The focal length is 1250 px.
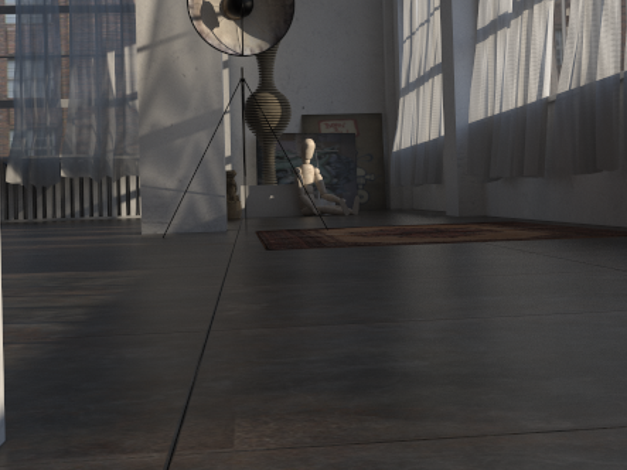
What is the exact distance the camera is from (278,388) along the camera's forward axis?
1.59 m

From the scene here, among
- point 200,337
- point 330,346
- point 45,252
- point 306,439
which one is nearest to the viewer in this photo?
point 306,439

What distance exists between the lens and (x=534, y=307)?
97.4 inches

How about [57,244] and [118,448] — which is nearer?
[118,448]

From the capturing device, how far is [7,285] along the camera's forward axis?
3852 millimetres

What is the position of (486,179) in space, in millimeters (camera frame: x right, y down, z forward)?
(1391, -449, 10019)

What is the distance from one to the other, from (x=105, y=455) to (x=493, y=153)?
872cm

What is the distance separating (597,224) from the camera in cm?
748

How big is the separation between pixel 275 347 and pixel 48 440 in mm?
730

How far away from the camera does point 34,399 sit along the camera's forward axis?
62.5 inches

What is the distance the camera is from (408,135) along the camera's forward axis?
49.6 feet

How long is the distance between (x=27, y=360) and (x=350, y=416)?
789 mm

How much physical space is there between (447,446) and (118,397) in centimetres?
54

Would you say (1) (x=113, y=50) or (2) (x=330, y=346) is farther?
(1) (x=113, y=50)

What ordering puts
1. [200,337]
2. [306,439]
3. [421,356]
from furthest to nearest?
[200,337] > [421,356] > [306,439]

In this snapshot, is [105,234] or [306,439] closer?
[306,439]

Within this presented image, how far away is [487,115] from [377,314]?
7974 millimetres

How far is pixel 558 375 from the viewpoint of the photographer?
1578 millimetres

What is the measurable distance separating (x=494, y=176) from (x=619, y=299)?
713cm

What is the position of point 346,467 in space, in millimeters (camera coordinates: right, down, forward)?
(30, 203, 1112)

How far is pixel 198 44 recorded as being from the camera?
29.4 feet

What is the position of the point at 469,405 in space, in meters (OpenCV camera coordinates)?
(0.17, 0.19, 1.39)

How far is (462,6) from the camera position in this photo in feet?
36.5
